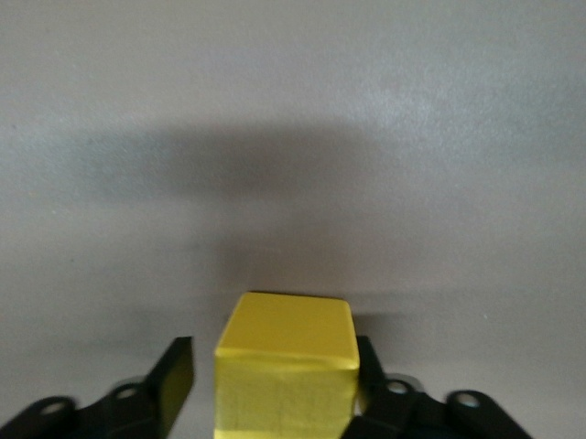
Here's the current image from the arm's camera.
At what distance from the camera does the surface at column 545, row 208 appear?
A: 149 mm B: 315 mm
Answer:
A
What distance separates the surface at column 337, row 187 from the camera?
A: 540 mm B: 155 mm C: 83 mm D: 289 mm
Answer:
B
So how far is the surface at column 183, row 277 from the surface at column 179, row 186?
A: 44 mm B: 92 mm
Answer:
A
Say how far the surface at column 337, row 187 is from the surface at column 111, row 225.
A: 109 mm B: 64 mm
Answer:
A
